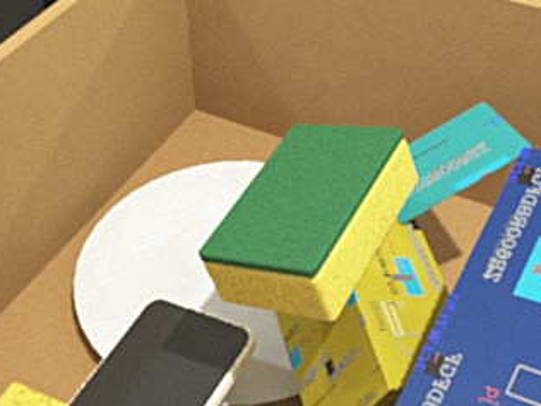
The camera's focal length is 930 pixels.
Q1. Is the gap between the camera and the sponge near (310, 220) smaller than 26cm? Return a boolean.
A1. false

Q2. Please tell me whether the card near (459, 156) or the spot at (57, 273) is farther from the camera.
A2. Looking at the card near (459, 156) and the spot at (57, 273), the one further back is the spot at (57, 273).

Q3. Can you measure the spot at (449, 226) to the card near (459, 156), in cm?
A3. The distance of the spot at (449, 226) from the card near (459, 156) is about 12.1cm.

Q4. depth from camera for the spot at (175, 16)
I need it in cm.
A4. Seen from the camera, the spot at (175, 16) lies at a depth of 67.1cm.

Q5. farther from camera: the spot at (317, 333) than the spot at (293, 264)? Return a boolean.
A5. true

Q6. Give me the depth of the spot at (423, 160). I need it in cm.
A6. From the viewpoint of this photo, the spot at (423, 160) is 54.6cm away.

Q7. i need the depth for the spot at (449, 226)
I need it in cm.
A7. Relative to the camera, the spot at (449, 226) sits at a depth of 64.8cm.

Q8. How much distance lies between the sponge near (310, 220) and the spot at (161, 100), point to point, in cm?
A8. The distance of the sponge near (310, 220) from the spot at (161, 100) is about 29.4cm.

